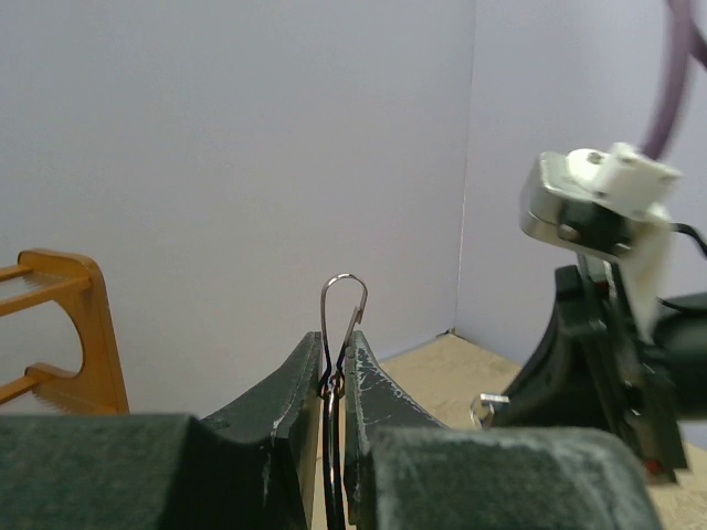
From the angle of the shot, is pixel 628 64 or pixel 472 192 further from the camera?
pixel 472 192

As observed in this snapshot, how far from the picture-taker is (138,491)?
31mm

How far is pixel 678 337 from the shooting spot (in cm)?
18.1

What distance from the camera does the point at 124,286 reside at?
1.809 feet

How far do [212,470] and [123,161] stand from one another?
0.575 metres

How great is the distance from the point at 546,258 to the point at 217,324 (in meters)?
0.573

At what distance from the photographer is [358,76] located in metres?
0.686

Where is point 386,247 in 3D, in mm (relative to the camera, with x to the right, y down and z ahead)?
(50, -39, 802)

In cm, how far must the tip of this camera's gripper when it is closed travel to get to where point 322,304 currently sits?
57.8

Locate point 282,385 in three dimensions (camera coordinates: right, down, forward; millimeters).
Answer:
(-17, 26, 94)

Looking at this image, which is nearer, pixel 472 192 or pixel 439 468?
pixel 439 468

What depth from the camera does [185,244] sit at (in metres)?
0.586

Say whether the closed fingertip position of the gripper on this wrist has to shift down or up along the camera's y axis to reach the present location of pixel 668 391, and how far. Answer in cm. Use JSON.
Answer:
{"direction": "down", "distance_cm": 2.5}

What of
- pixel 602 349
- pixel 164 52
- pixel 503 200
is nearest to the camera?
pixel 602 349

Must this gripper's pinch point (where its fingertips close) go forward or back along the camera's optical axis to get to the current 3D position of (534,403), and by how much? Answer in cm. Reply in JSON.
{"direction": "forward", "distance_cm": 7.8}

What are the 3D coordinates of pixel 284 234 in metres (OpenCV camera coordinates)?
(-0.116, -0.053, 0.672)

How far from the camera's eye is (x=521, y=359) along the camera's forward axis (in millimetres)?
845

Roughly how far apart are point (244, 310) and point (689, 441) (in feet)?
2.222

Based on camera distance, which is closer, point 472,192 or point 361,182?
point 361,182

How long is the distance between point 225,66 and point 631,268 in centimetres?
55.5

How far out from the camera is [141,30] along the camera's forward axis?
500 millimetres

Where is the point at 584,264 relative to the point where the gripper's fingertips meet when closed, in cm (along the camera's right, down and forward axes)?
(11.7, -2.7, 5.8)

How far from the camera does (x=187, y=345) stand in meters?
0.618

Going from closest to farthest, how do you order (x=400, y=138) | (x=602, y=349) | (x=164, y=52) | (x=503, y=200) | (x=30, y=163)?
(x=602, y=349)
(x=30, y=163)
(x=164, y=52)
(x=400, y=138)
(x=503, y=200)

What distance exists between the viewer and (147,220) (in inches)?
21.65

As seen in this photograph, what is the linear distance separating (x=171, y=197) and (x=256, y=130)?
15.1cm

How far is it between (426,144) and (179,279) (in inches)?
19.66
